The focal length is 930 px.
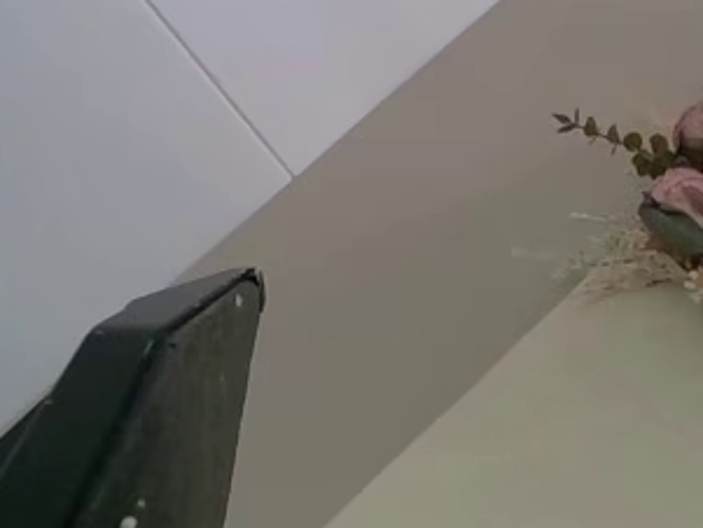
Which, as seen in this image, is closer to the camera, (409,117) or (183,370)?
(183,370)

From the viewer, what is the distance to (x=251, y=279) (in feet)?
0.34

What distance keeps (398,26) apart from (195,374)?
78.1cm

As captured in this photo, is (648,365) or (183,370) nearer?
(183,370)

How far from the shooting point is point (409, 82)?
2.780 ft

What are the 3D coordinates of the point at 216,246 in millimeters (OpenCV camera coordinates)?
(-117, -15, 834)

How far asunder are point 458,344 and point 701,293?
172 mm

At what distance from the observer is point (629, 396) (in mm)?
418

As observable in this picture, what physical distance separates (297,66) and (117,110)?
15.5 centimetres

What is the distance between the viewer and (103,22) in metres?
0.74

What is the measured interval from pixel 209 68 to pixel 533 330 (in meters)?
0.41

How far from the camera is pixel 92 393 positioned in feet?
0.24

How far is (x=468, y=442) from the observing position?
466 mm

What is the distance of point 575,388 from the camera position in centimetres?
44.3

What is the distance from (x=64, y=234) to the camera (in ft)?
2.56

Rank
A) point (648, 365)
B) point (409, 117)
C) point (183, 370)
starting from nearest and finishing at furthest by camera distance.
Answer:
point (183, 370) → point (648, 365) → point (409, 117)

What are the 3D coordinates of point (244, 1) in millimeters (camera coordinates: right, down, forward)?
(-88, -218, 771)

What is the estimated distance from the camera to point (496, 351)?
0.50 metres

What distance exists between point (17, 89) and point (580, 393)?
507mm

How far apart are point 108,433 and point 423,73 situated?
0.80 metres

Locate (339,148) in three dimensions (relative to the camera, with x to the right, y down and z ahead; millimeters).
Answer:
(-9, -104, 832)

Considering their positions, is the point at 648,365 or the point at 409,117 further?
the point at 409,117

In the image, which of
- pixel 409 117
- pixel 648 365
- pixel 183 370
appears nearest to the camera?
pixel 183 370
